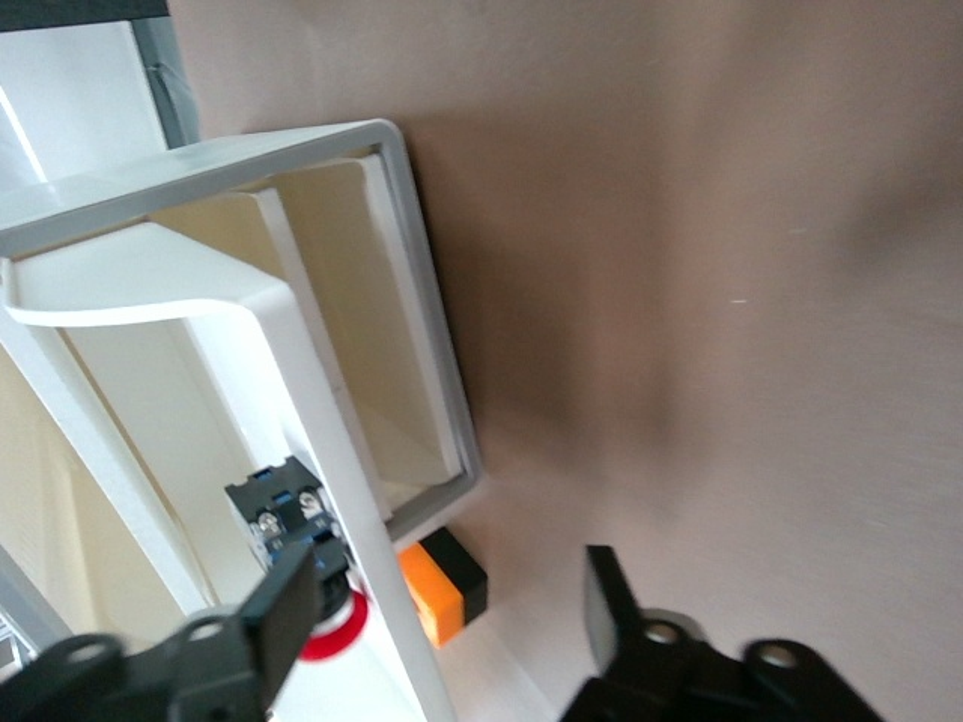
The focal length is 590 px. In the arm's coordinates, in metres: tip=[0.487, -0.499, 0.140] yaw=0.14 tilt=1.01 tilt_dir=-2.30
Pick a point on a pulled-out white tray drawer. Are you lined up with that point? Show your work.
Pulled-out white tray drawer: at (408, 301)
Spot straight below the gripper: (733, 377)
Offset right in the image ≈ -0.217 m
Offset up in the image ≈ -0.058 m, ignoring height (the point only appears above the landing spot because of the viewpoint)
Image right, in the arm's axes = (cos(yaw), sin(yaw)) = (cos(0.14), sin(0.14)) = (0.990, 0.140)
Image up, in the arm's axes = (-sin(yaw), cos(yaw)) = (-0.140, 0.990)
Move = offset right × image right + offset up × image up = -0.217 × (0.990, 0.140) + (-0.058) × (-0.140, 0.990) = (-0.207, -0.088) m
New position = tip + move = (0.487, -0.499) + (-0.207, -0.088) = (0.280, -0.587) m
Length of the move = √((-0.207)² + (-0.088)²) = 0.225 m
Lined up (within 0.02 m)? 0.225 ≥ 0.02, so no
